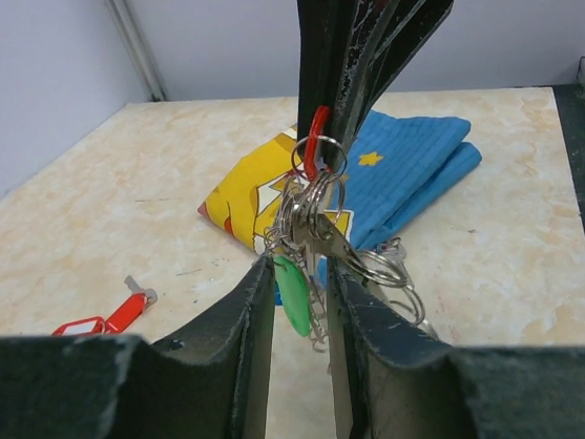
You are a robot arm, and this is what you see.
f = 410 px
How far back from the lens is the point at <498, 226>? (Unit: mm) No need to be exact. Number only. 353
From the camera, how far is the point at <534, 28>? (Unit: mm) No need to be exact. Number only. 543
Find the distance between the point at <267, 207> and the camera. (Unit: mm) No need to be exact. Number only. 402
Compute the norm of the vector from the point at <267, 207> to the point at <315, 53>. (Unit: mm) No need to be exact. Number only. 288
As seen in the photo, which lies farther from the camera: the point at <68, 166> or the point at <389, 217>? point at <68, 166>
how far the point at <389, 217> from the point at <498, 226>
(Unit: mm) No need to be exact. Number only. 95
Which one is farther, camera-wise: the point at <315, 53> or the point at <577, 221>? point at <577, 221>
